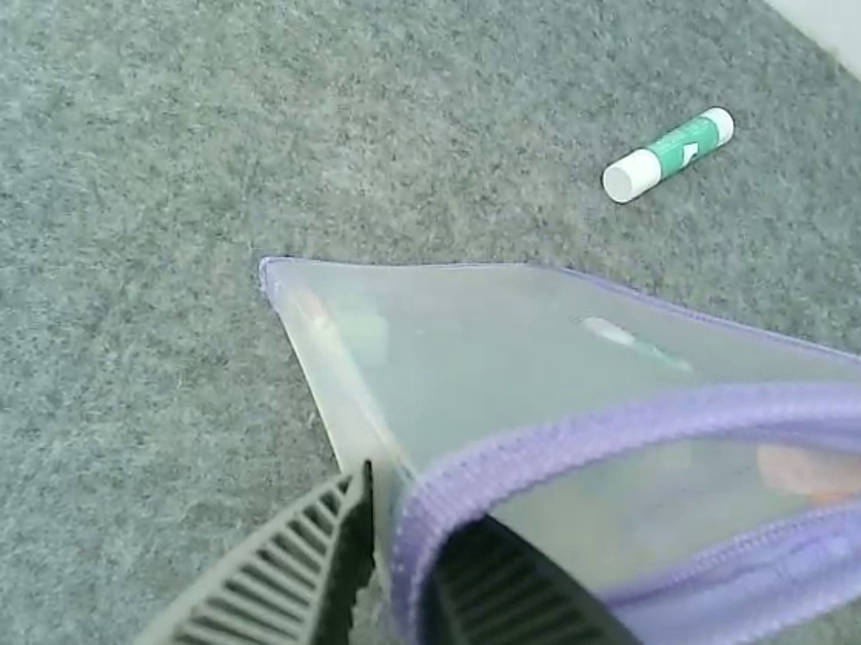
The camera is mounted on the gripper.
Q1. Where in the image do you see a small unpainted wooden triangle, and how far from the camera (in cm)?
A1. The camera can't see the small unpainted wooden triangle from here.

